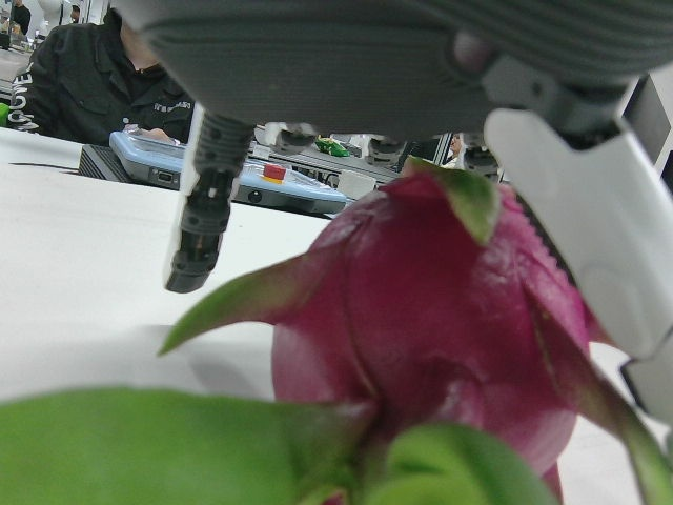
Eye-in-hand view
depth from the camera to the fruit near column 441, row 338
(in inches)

Around 4.1 in.

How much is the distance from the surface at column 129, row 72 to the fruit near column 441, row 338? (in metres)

Around 1.446 m.

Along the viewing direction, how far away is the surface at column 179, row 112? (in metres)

Around 1.354 m.

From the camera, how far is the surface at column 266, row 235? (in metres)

Around 0.445 m.

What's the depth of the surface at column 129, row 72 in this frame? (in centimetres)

Around 132.3 cm.

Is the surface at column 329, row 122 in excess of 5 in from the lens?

No.

